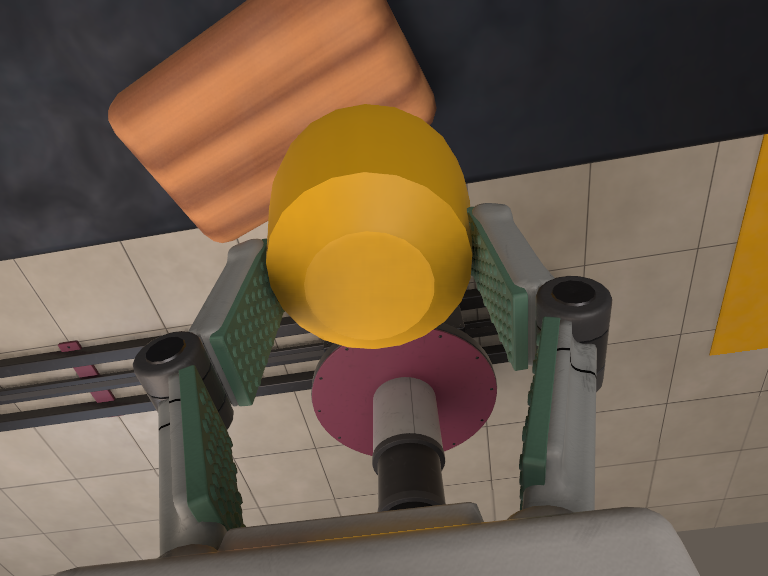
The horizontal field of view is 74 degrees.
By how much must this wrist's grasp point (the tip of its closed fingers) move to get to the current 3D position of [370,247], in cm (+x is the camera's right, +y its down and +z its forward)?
(0.0, -0.5, -2.6)

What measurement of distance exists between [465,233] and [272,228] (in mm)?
54

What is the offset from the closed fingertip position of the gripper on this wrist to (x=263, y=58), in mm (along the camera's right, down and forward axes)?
(-85, -163, 213)

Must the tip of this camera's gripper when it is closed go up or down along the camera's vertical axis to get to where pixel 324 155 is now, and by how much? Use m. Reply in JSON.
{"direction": "up", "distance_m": 0.032}

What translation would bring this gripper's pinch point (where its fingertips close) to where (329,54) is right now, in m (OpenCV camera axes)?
(-0.036, -0.165, 0.212)

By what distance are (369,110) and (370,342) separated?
7.5 cm

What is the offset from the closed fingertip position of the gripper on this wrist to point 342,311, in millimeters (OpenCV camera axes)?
(-8, 12, -15)

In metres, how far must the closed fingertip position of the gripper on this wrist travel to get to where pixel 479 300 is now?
1.26

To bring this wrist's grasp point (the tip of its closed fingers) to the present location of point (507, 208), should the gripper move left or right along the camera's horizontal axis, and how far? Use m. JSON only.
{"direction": "right", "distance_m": 0.040}

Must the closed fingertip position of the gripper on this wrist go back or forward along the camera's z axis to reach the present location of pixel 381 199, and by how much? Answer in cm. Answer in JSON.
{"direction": "back", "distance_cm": 2.7}

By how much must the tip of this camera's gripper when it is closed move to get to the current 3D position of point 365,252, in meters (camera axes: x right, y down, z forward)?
(-0.001, -0.004, -0.025)

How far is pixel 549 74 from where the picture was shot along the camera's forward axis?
428 mm

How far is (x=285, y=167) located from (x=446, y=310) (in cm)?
6.7

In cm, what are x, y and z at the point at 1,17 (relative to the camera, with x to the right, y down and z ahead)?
(-30.1, -21.3, 39.7)

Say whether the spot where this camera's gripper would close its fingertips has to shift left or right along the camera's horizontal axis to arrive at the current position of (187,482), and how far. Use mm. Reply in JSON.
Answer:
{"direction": "left", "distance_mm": 30}

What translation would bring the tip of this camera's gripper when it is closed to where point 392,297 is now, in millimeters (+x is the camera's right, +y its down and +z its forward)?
(6, 8, -17)

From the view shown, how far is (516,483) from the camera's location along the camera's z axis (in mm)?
1913

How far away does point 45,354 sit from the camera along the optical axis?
1.51m

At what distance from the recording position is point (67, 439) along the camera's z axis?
173.2cm

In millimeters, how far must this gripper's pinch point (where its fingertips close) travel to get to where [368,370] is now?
1093
